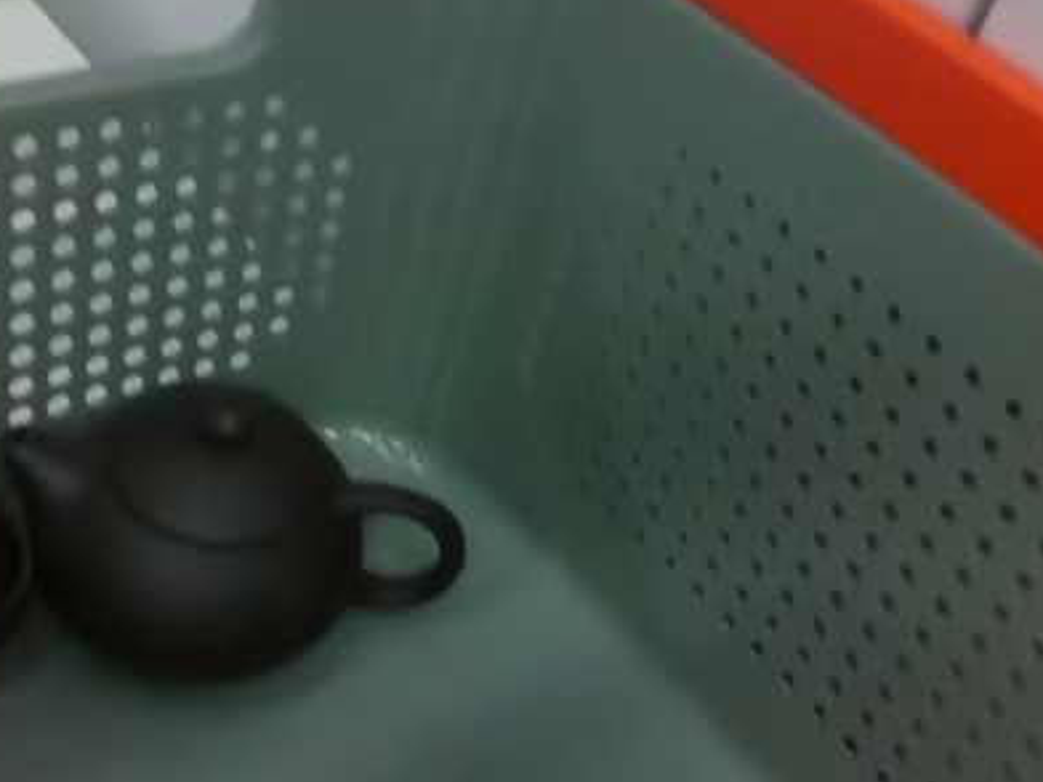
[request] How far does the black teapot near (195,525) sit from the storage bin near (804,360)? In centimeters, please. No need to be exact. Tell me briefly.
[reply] Estimated: 14 centimeters.
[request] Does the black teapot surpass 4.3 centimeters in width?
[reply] yes
